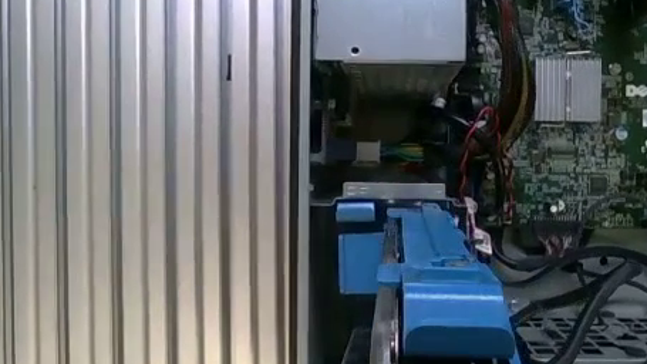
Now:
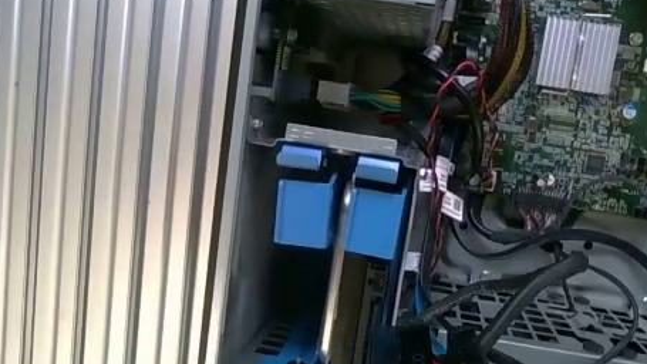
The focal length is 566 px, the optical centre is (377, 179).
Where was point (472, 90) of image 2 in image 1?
[488, 132]
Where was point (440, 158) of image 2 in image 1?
[465, 198]
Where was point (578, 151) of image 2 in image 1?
[581, 175]
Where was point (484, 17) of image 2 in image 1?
[479, 67]
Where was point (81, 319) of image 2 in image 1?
out of view
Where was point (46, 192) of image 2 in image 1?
[75, 288]
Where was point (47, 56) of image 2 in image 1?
[65, 155]
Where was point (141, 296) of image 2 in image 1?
out of view
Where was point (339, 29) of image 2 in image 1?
[359, 94]
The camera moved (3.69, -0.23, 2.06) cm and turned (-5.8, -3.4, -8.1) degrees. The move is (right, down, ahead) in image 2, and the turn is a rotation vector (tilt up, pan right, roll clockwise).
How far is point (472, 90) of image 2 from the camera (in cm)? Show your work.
Match in image 1: (488, 132)
Lens distortion: small
Without the rotation = (488, 132) rotated by (5.8, 3.4, 8.1) degrees = (535, 92)
Parallax in x = 535 - 472 = 63 px
Pixels from centre = 535 - 377 = 158 px
Depth = (focal length × move right - pixels from centre × move ahead) / parallax = (566 × 3.69 - 158 × 2.06) / 63 = (2088.54 - 325.48) / 63 = 1763.06 / 63 = 28.0 cm
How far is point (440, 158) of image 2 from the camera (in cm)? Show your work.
Match in image 1: (465, 198)
Lens distortion: small
Without the rotation = (465, 198) rotated by (5.8, 3.4, 8.1) degrees = (500, 155)
Parallax in x = 500 - 440 = 60 px
Pixels from centre = 500 - 377 = 123 px
Depth = (focal length × move right - pixels from centre × move ahead) / parallax = (566 × 3.69 - 123 × 2.06) / 60 = (2088.54 - 253.38) / 60 = 1835.16 / 60 = 30.6 cm
